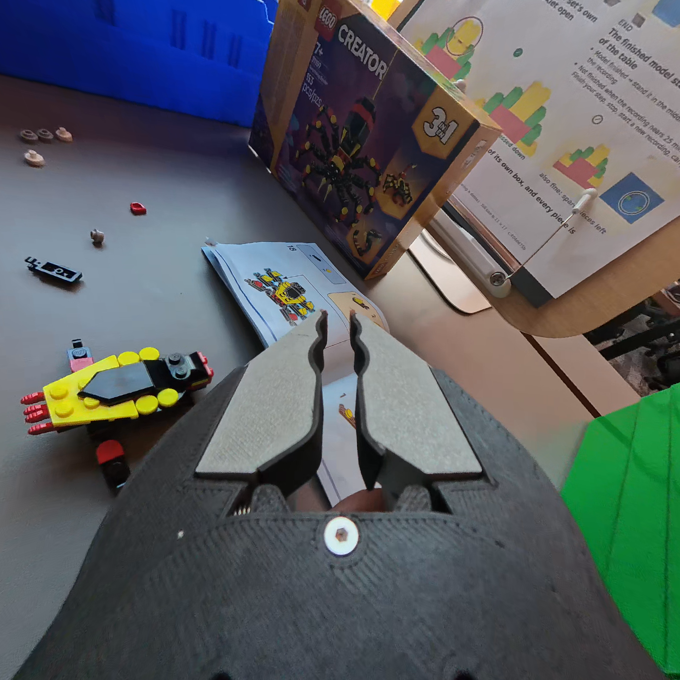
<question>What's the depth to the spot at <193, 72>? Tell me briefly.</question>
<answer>Maybe 25.5 centimeters.</answer>
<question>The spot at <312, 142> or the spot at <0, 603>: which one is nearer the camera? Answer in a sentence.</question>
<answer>The spot at <0, 603> is nearer.</answer>
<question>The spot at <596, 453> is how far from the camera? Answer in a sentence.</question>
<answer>That's 25.4 centimeters.</answer>
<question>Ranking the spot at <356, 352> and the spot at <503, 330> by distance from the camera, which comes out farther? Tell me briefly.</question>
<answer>The spot at <503, 330>, I'd say.</answer>
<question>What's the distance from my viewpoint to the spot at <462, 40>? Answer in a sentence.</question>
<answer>The spot at <462, 40> sits about 25.3 centimeters away.</answer>
